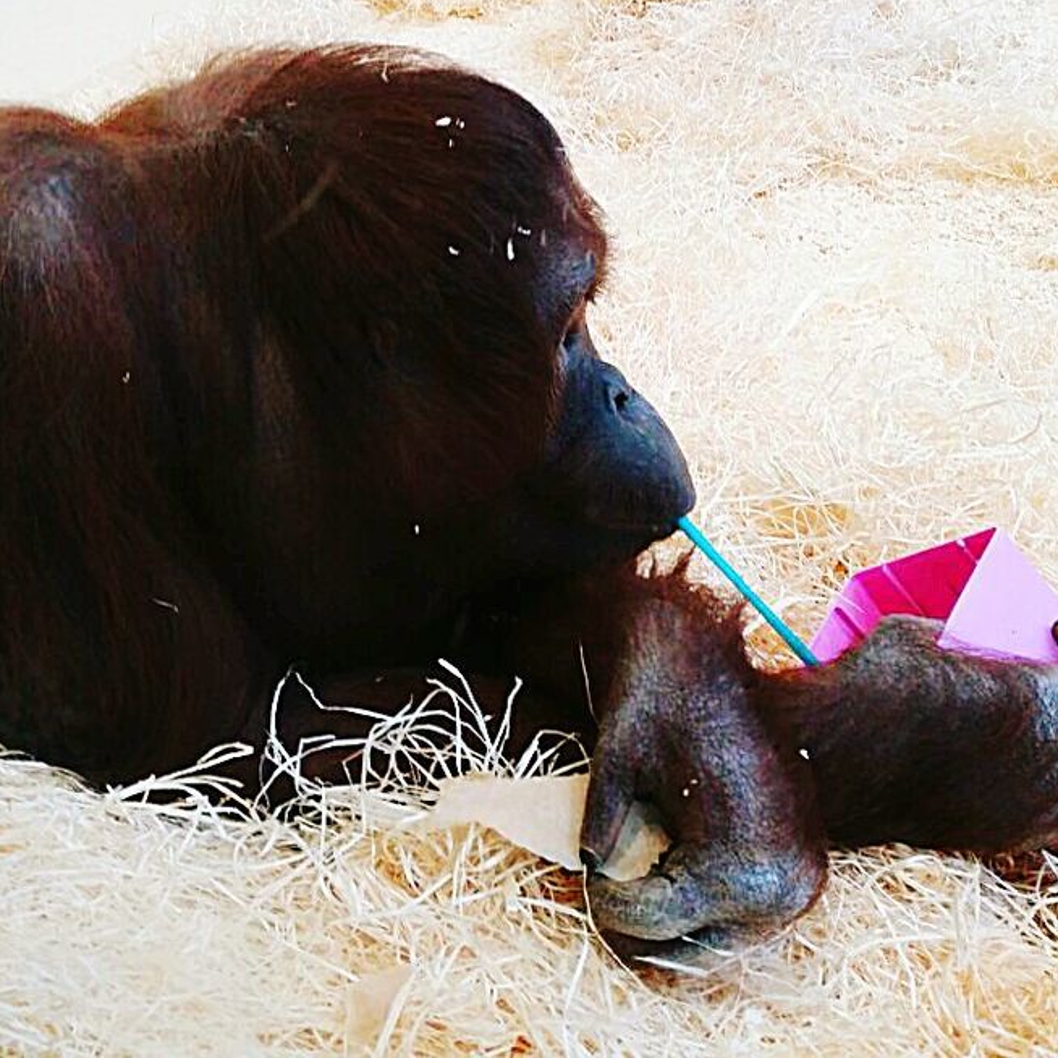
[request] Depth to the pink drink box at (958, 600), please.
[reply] Relative to the camera, the pink drink box at (958, 600) sits at a depth of 4.3 feet.
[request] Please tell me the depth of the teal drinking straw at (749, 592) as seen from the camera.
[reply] Along the camera's viewing axis, the teal drinking straw at (749, 592) is 4.4 feet out.
